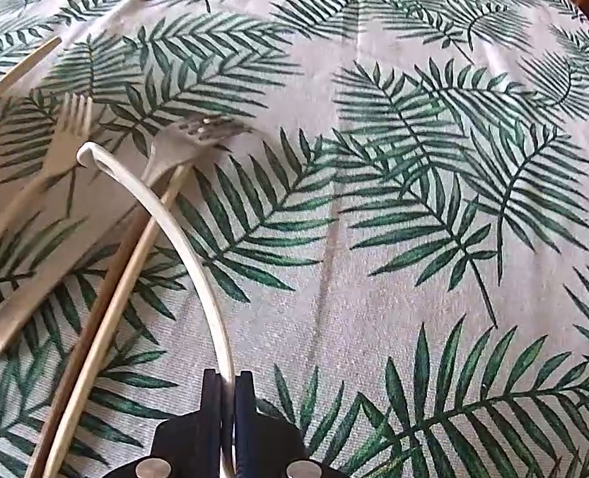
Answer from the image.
the camera and the spot at pixel [215, 242] less than 400 mm apart?
Answer: yes
Is the spot at pixel [148, 266] farther from the camera than the spot at pixel [488, 1]?
Answer: no
Estimate the extra distance from the camera to the spot at pixel [402, 212] compared with the spot at pixel [384, 333]. (in millimetres)
Answer: roughly 36 mm
Find the real distance, not the image one, between the spot at pixel [118, 221] and the spot at pixel [402, 212]. (in millimetres)
Answer: roughly 134 mm
Could you tell me how far apart the spot at pixel [148, 266] and the spot at pixel [27, 200] really are, in millimetres?
Answer: roughly 82 mm
Range to the spot at pixel [27, 200], in millimetres?
Answer: roughly 192 mm
Estimate how far from the lens the spot at pixel [118, 221] is. (in millimetres)
Answer: roughly 191 mm
